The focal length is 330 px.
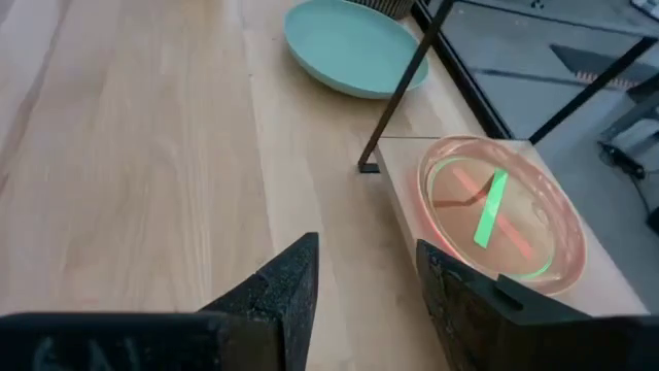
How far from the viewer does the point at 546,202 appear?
0.296 m

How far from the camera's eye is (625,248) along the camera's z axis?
1695 mm

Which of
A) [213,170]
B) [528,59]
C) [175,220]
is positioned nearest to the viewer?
[175,220]

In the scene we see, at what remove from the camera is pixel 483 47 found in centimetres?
262.8

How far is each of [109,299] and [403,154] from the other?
252 millimetres

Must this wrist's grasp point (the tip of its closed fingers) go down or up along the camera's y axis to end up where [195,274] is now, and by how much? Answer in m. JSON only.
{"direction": "down", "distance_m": 0.044}

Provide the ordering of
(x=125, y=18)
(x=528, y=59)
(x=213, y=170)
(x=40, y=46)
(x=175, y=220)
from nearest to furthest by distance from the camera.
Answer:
1. (x=175, y=220)
2. (x=213, y=170)
3. (x=40, y=46)
4. (x=125, y=18)
5. (x=528, y=59)

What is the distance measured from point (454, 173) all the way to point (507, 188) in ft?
0.172

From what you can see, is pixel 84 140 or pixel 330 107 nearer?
pixel 84 140

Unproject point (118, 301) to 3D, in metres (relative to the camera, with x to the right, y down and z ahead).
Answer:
(-0.140, 0.075, 0.218)

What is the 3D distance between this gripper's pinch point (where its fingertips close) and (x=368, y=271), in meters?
0.180

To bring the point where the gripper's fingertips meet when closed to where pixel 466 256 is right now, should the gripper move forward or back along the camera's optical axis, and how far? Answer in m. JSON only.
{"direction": "forward", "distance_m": 0.144}

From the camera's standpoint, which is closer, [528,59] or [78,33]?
[78,33]

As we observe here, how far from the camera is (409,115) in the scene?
0.421 metres

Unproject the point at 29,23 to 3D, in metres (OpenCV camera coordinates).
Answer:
(-0.307, -0.168, 0.337)

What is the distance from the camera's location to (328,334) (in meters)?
0.242

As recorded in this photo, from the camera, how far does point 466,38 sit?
104.29 inches

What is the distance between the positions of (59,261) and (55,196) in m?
0.054

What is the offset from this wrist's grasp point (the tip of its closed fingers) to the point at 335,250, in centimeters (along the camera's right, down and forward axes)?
(-0.6, 3.4, 17.4)

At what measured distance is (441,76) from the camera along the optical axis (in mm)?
497

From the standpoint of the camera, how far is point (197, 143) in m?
0.308

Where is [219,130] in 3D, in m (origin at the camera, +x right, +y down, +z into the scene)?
(-0.108, -0.057, 0.324)

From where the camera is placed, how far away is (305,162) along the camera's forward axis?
0.331 m

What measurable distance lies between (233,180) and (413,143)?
0.558ft

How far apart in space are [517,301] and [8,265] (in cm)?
28.8

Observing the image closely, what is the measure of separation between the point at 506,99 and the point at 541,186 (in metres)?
2.270
